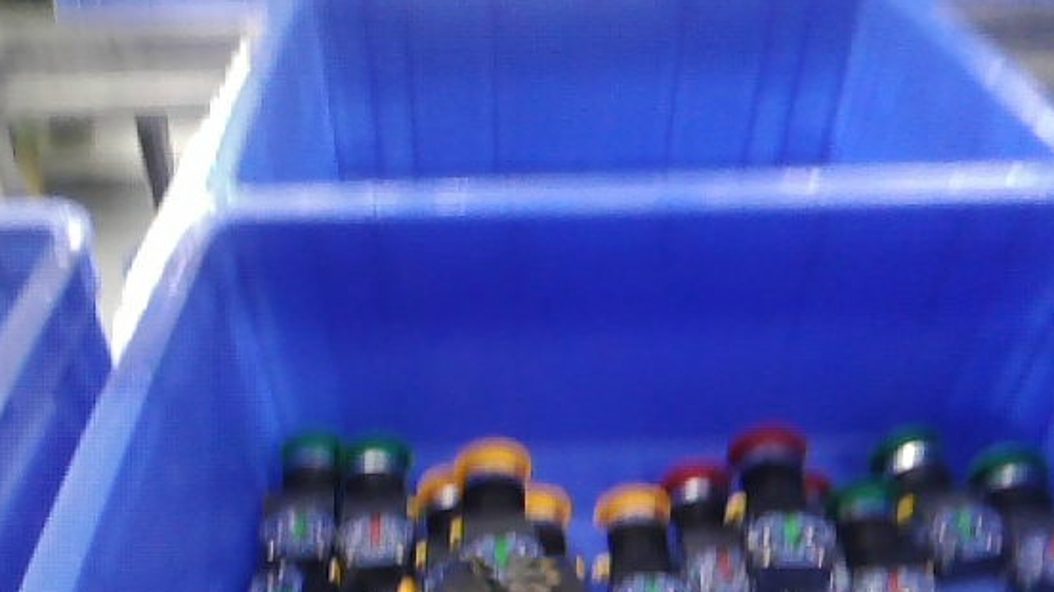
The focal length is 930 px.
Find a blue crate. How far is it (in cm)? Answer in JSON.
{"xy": [375, 86], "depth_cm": 71.3}
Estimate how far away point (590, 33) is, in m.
0.691
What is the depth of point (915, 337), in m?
0.475
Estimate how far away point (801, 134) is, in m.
0.737
